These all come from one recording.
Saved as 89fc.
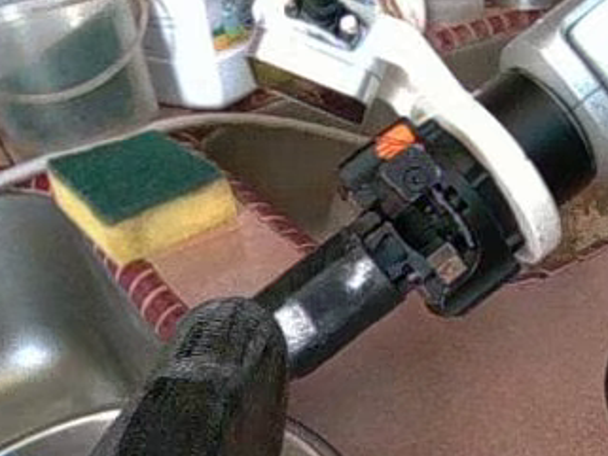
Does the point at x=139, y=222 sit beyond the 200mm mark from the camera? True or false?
True.
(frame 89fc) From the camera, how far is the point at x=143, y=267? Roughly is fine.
387mm.
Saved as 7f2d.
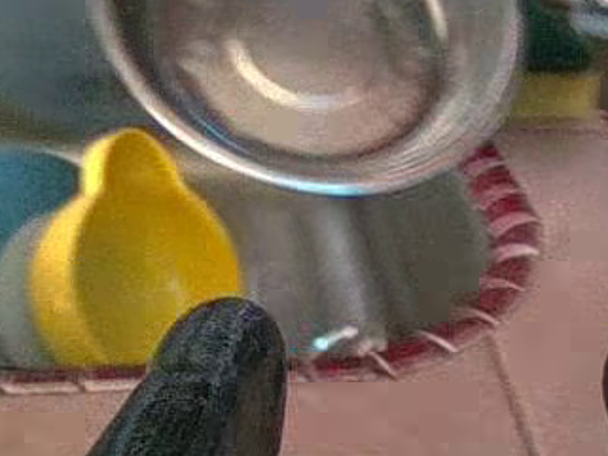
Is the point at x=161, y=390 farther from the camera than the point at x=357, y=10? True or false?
False.
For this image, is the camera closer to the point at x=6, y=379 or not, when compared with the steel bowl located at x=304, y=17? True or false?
True.
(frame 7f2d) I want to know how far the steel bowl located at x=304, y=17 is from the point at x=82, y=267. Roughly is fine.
147mm.
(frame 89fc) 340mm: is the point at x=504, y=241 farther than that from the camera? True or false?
False.
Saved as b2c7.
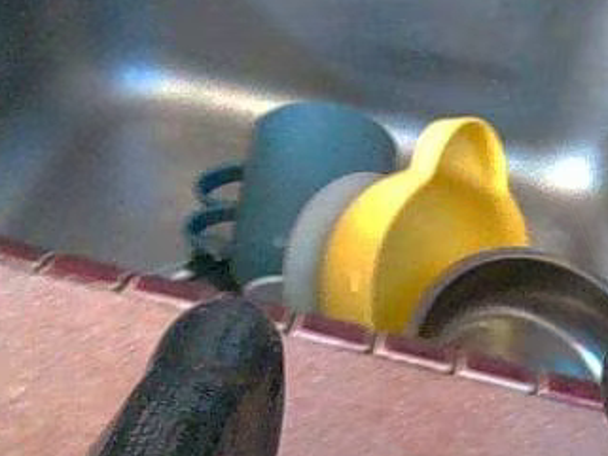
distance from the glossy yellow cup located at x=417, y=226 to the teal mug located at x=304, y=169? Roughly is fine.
69mm.
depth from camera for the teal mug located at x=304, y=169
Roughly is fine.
371mm.
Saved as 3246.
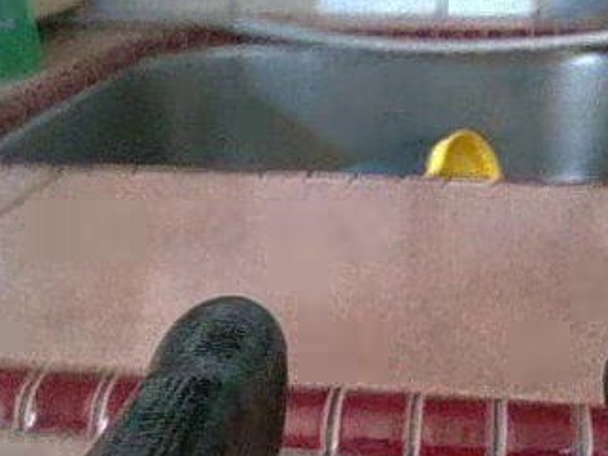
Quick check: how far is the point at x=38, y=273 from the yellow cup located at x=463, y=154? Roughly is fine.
294mm.
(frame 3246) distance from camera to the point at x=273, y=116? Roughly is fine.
648mm.
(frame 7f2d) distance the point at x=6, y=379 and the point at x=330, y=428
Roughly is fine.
84mm.
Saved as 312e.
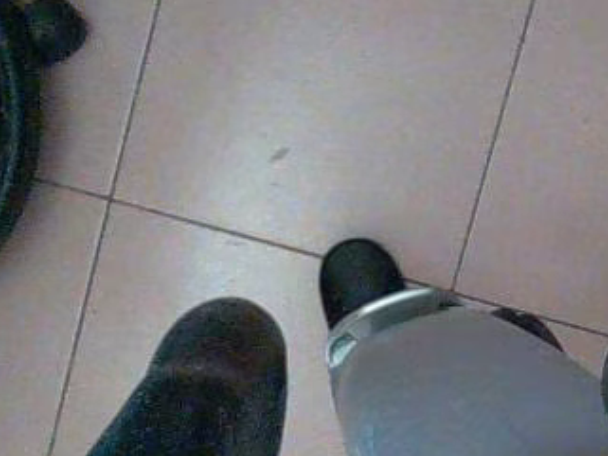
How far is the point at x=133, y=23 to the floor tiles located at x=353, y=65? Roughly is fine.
175mm.
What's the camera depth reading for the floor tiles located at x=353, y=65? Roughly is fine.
616mm.
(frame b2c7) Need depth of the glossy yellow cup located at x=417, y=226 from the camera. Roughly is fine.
329mm.
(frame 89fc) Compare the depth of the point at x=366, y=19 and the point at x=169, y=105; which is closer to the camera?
The point at x=366, y=19.
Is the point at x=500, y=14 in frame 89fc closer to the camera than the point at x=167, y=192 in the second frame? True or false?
False.
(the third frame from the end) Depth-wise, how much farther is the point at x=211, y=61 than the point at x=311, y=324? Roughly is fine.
317mm.
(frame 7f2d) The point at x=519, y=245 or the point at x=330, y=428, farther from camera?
The point at x=519, y=245.
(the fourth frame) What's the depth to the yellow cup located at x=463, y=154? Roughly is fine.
477mm.
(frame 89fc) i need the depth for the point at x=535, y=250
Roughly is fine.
227mm.
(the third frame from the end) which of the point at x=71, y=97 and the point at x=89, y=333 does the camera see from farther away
The point at x=71, y=97.
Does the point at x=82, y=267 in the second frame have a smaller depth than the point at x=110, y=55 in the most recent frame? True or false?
True.
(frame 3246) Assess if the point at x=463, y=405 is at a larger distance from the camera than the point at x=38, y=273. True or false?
False.
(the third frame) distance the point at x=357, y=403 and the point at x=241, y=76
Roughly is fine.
364mm.
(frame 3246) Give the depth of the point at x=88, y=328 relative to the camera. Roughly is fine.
222mm.
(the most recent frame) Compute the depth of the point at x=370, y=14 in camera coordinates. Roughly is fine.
612mm.
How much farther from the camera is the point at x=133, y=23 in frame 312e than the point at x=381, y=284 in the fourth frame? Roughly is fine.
400mm.
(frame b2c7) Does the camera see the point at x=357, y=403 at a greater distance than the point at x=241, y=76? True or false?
False.
